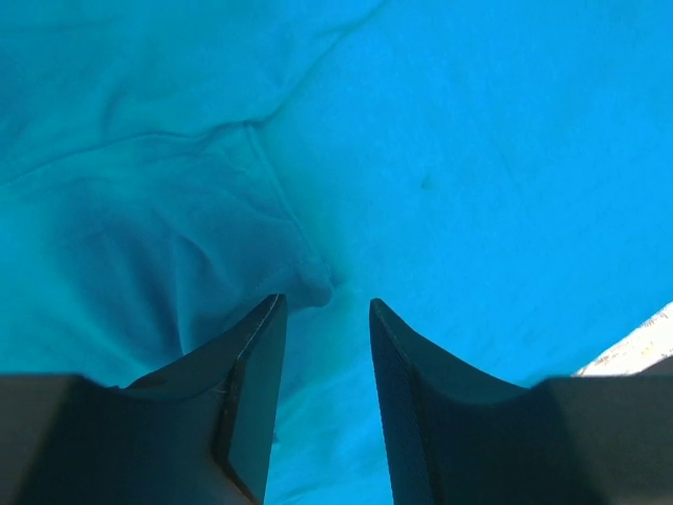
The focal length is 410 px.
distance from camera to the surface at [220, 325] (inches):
6.0
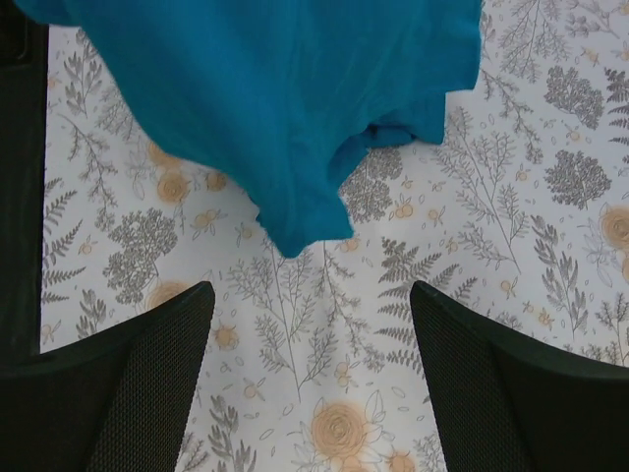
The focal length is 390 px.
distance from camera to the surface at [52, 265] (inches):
13.0
